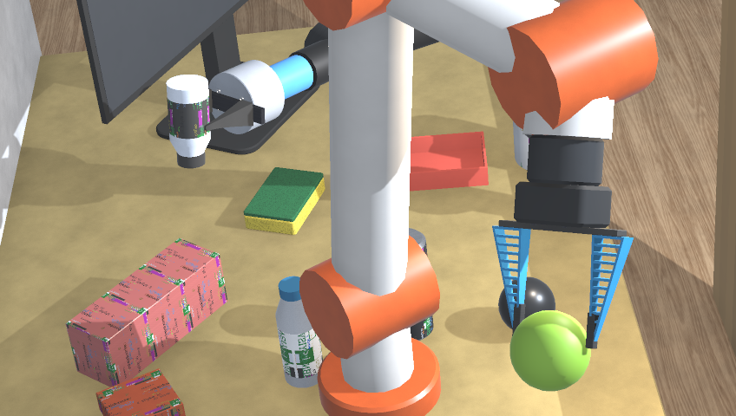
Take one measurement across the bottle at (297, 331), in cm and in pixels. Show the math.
Actual size: about 3.9 cm
Endpoints: (279, 335), (312, 329)
Size in the image = sqrt((312 - 279)^2 + (335 - 329)^2) = 34 px
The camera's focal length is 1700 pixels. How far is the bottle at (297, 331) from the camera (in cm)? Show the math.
Distance = focal length * actual size / size in the image = 1700 * 3.9 / 34 = 195.0 cm
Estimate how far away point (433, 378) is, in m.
1.89
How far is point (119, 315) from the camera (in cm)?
197.4
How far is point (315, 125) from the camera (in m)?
2.43
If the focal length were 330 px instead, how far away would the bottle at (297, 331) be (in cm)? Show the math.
Distance = focal length * actual size / size in the image = 330 * 3.9 / 34 = 37.9 cm
